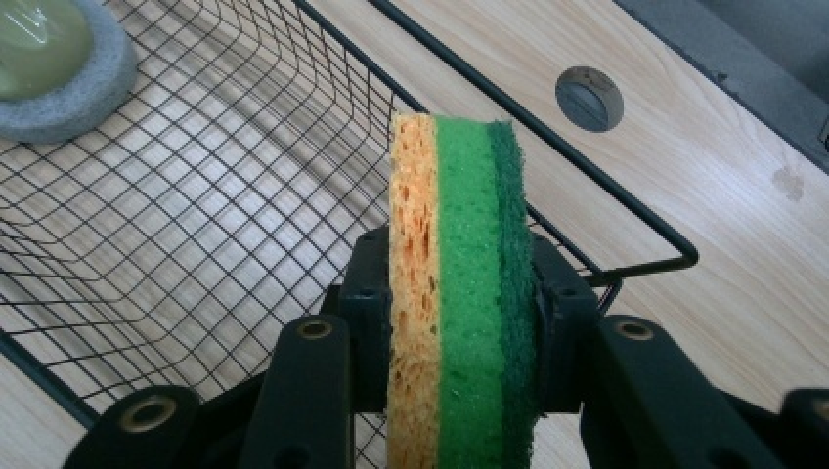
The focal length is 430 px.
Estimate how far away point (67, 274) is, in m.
0.19
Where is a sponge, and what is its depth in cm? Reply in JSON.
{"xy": [462, 411], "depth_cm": 7.2}
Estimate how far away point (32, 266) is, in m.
0.19
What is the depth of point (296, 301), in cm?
20.8
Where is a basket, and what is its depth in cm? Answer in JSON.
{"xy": [184, 219], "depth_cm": 20.8}
